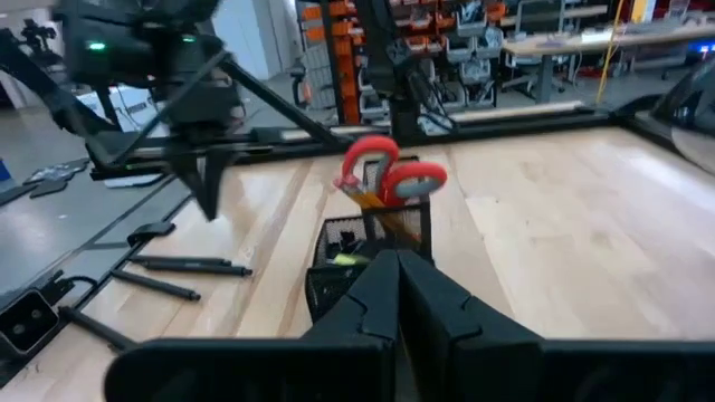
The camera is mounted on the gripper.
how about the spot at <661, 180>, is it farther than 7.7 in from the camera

Yes.

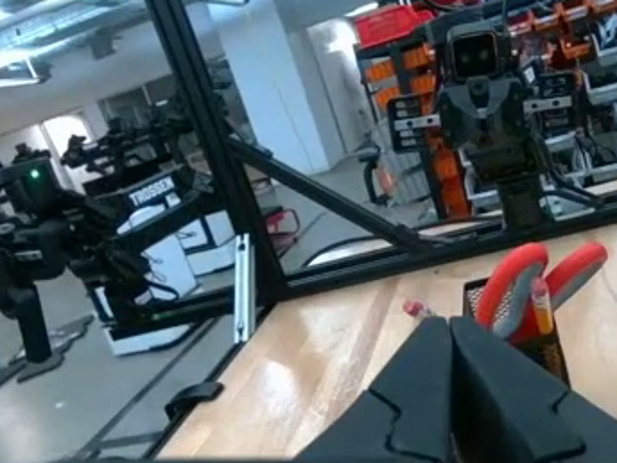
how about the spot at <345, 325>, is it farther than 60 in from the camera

No.

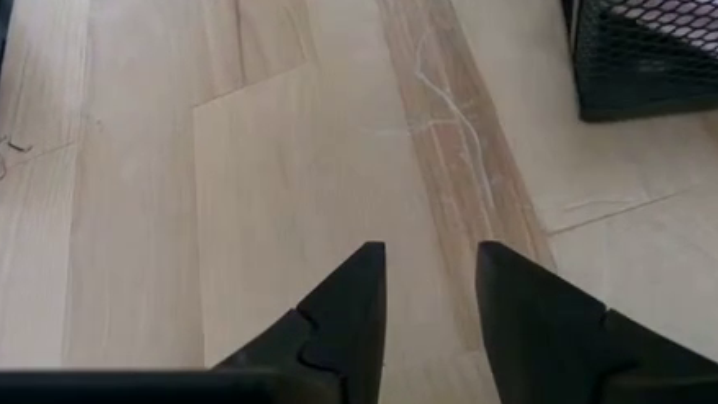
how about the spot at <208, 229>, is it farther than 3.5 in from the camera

Yes.

